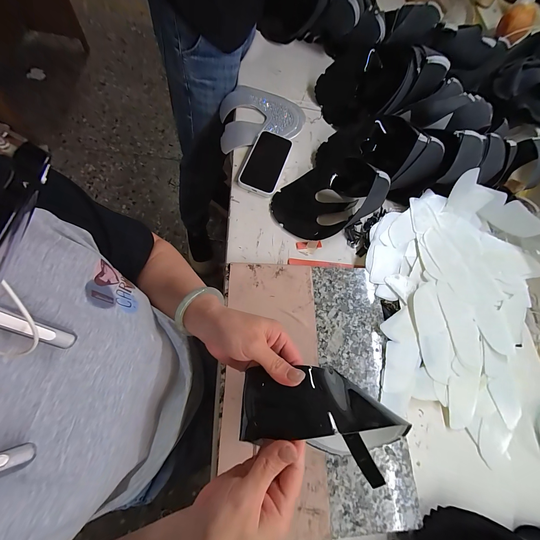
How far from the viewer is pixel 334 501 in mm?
342

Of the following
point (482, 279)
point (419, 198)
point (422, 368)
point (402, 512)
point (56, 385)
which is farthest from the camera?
point (419, 198)

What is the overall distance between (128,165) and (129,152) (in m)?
0.108

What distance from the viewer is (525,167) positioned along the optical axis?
0.639 meters

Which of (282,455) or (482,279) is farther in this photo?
(482,279)

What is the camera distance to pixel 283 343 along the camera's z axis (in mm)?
277

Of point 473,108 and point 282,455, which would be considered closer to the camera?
point 282,455

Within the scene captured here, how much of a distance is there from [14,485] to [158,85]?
2.018m

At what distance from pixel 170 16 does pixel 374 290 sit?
0.698 metres

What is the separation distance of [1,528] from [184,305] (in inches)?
8.00

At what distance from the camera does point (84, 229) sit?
9.30 inches

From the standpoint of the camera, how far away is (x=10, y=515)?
166mm

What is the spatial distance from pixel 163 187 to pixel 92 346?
1309 millimetres

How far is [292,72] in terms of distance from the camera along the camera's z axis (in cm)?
72.2

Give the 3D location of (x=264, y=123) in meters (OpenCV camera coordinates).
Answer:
(-0.014, -0.361, 0.629)

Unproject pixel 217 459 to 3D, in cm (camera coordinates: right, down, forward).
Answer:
(-6.9, 25.1, 33.9)

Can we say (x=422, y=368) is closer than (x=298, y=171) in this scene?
Yes

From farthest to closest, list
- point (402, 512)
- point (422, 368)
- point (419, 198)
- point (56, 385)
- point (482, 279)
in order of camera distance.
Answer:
1. point (419, 198)
2. point (482, 279)
3. point (422, 368)
4. point (402, 512)
5. point (56, 385)

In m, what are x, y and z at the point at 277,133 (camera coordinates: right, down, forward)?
(0.017, -0.321, 0.602)

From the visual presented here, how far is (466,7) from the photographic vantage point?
0.918 metres

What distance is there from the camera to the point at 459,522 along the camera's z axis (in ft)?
1.153

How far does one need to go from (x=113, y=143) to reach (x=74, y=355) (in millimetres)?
1565

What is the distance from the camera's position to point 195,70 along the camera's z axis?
1.930ft
